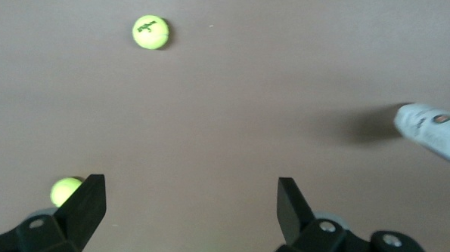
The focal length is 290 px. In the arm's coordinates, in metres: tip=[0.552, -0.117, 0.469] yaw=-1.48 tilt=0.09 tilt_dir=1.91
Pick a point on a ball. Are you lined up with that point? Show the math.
Ball: pixel (150, 30)
Going straight down, the gripper lands at: (225, 87)
Gap right in the picture ≈ -0.142 m
Gap up in the picture ≈ 0.121 m
Picture right, in the arm's axes = (cos(yaw), sin(yaw)) = (cos(-1.48), sin(-1.48)) = (0.091, -0.996)
Picture up, in the arm's axes = (-sin(yaw), cos(yaw)) = (0.996, 0.091)
Move = gap right × picture right + gap up × picture up = -0.142 × (0.091, -0.996) + 0.121 × (0.996, 0.091) = (0.108, 0.152) m
New position = tip + move = (0.552, -0.117) + (0.108, 0.152) = (0.660, 0.035) m
Length of the move = √(0.108² + 0.152²) = 0.186 m
Lined up (within 0.02 m)? 0.186 ≥ 0.02, so no
